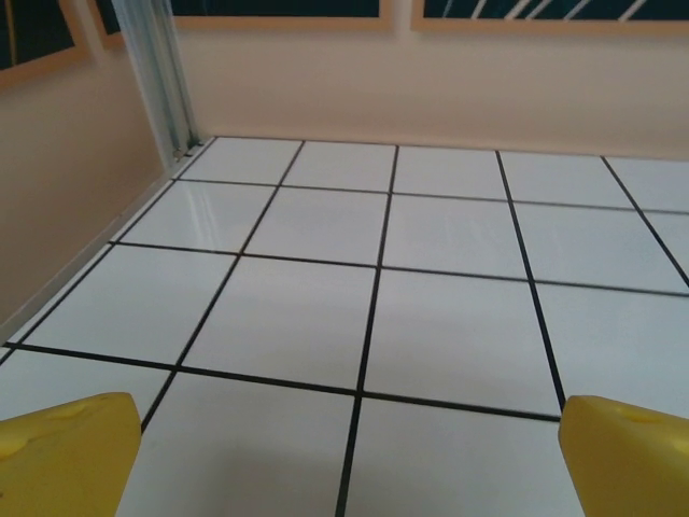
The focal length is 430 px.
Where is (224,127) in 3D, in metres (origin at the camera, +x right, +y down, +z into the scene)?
(-0.141, -0.159, 0.507)

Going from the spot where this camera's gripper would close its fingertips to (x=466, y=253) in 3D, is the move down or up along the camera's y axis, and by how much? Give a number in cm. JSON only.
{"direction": "up", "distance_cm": 3.9}

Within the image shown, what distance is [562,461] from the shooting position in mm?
185

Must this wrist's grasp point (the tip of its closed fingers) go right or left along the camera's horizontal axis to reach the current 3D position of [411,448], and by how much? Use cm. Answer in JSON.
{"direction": "right", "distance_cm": 3.0}

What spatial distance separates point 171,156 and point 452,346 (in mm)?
390

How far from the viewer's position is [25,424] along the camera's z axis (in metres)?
0.075

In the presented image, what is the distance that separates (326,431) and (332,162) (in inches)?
11.07

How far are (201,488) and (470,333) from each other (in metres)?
0.158

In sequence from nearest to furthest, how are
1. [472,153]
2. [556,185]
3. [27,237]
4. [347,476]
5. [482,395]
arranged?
[347,476] < [482,395] < [27,237] < [556,185] < [472,153]

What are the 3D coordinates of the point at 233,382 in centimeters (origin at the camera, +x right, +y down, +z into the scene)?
(-5.7, 6.3, 22.1)

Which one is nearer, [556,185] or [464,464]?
[464,464]

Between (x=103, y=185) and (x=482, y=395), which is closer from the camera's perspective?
(x=482, y=395)

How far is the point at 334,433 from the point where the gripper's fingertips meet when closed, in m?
0.114

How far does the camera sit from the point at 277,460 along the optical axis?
0.188 m

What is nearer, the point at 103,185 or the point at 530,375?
the point at 530,375

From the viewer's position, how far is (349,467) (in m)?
0.185

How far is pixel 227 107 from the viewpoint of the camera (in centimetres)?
49.2

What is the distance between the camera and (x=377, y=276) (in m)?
0.284

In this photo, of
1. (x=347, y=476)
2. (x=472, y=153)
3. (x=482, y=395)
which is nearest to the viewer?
(x=347, y=476)

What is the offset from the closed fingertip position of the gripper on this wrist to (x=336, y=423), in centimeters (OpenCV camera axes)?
(-0.4, 4.3, 10.8)

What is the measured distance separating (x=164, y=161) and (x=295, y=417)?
36.9 centimetres

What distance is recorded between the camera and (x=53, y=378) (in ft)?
0.736

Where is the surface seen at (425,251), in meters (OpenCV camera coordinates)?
(0.059, -0.007, 0.304)

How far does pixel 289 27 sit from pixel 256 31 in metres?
0.035

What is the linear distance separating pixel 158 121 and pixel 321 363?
1.232ft

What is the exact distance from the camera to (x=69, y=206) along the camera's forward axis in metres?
0.353

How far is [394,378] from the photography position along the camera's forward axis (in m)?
0.221
